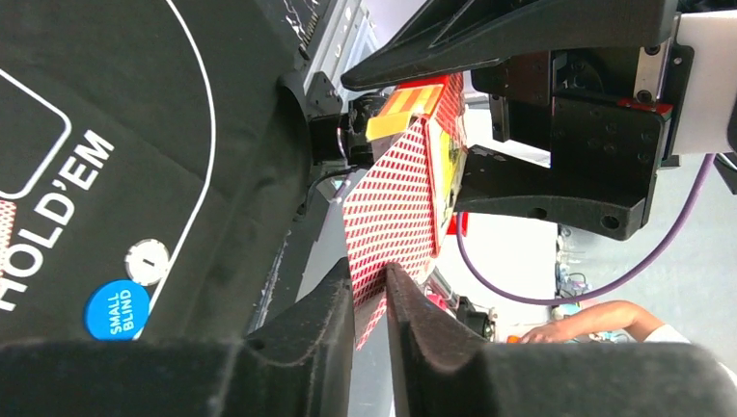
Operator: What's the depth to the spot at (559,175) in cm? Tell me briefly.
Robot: From the viewpoint of this photo, the spot at (559,175) is 20.7 cm away.
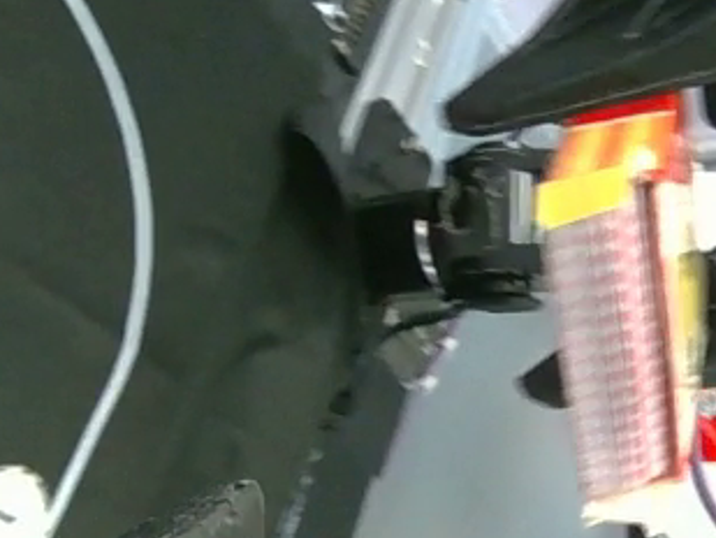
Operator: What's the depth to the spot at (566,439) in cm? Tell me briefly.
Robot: From the viewpoint of this photo, the spot at (566,439) is 83.7 cm away.
